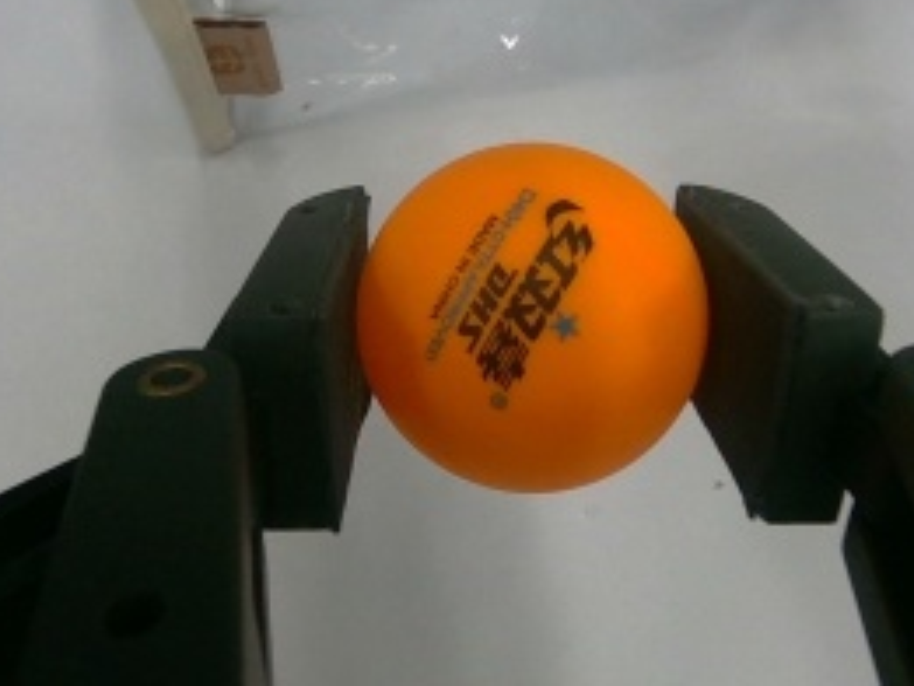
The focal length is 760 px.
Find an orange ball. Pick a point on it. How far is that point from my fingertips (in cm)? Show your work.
Where the fingertips would meet: at (528, 310), depth: about 11.2 cm
Orange ball: at (534, 292), depth: about 8.4 cm
Forward = object depth - fingertip depth = 8.4 - 11.2 = -2.8 cm
Right of the fingertips: about -0.2 cm
Down from the fingertips: about -0.4 cm
Distance = sqrt(forward^2 + right^2 + down^2) = sqrt((-2.8)^2 + (-0.2)^2 + (-0.4)^2) = 2.8 cm
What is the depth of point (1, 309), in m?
0.230
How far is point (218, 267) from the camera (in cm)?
23.1
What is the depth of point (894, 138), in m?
0.231
